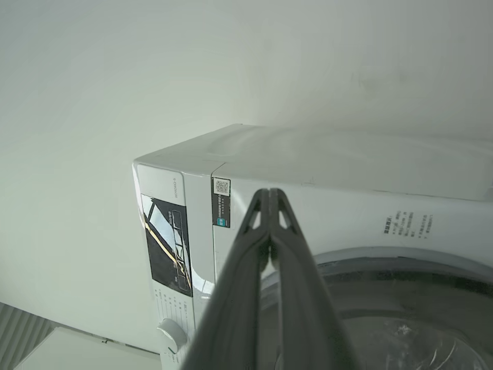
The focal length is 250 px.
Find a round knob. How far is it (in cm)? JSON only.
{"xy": [173, 335], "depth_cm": 42.0}
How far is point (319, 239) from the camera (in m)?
0.309
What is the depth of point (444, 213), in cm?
27.0
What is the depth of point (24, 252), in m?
1.460
